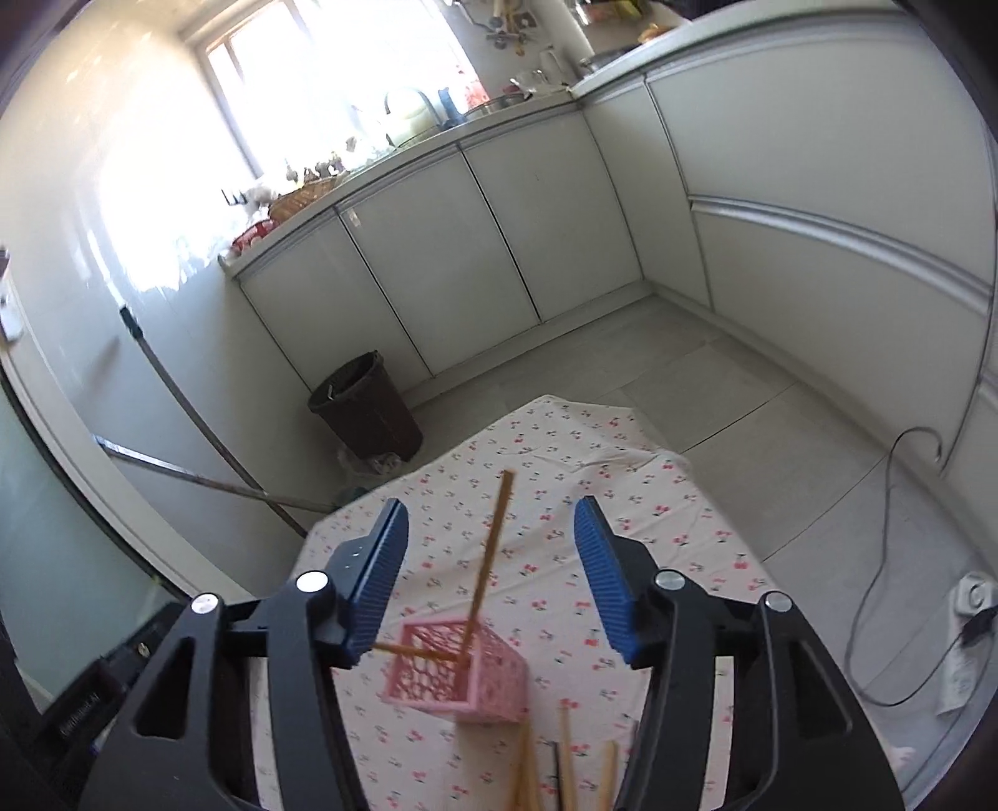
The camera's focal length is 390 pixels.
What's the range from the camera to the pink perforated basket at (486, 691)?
approx. 22.3 centimetres
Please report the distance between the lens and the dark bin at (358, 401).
approx. 97.9 centimetres
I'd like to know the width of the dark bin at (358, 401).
approx. 22.0 centimetres
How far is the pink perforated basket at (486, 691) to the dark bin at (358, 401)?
approx. 86.4 centimetres
